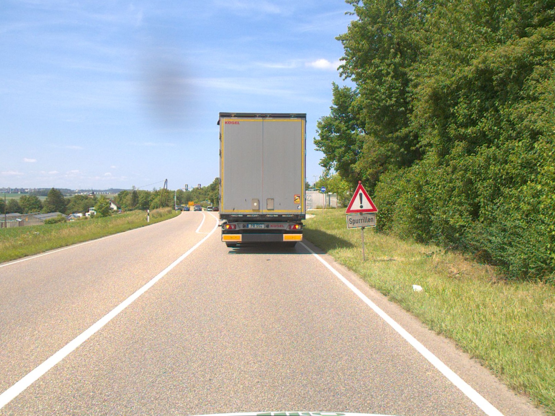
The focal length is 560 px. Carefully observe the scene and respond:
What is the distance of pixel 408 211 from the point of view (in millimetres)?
17604

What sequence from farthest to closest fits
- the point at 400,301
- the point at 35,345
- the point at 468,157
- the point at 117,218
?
the point at 117,218, the point at 468,157, the point at 400,301, the point at 35,345

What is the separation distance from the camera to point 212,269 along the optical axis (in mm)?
12356

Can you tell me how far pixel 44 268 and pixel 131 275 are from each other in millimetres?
3279

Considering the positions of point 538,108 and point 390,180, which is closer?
point 538,108

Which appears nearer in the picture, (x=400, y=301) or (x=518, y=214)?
(x=400, y=301)

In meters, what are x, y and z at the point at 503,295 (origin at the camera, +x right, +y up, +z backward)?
(3.51, -1.29, -8.72)

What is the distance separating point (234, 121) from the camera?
15.9 metres

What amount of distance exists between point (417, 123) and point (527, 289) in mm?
13362

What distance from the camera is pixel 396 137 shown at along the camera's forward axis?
24867mm

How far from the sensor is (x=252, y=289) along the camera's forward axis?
974cm

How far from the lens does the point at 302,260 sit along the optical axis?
14.4 metres

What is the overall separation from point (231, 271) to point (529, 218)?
6.11 metres

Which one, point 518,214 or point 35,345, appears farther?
point 518,214

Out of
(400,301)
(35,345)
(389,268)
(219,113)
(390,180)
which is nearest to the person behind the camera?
(35,345)

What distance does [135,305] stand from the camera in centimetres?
808

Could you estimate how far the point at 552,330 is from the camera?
20.3 ft

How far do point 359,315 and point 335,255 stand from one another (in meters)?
7.87

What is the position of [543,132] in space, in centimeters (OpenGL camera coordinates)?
(440, 119, -932)

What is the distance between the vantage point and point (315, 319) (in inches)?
287

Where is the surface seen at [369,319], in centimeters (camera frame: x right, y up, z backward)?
(120, -138, -730)

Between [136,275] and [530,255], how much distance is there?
25.4 feet

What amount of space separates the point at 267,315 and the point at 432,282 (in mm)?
3791
